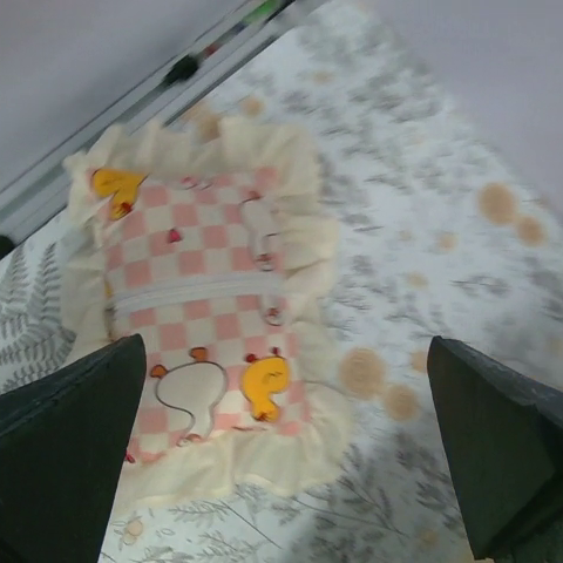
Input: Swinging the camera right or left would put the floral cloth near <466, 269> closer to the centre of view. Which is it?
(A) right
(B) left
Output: (A)
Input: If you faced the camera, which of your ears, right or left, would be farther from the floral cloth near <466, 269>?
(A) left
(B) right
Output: (B)
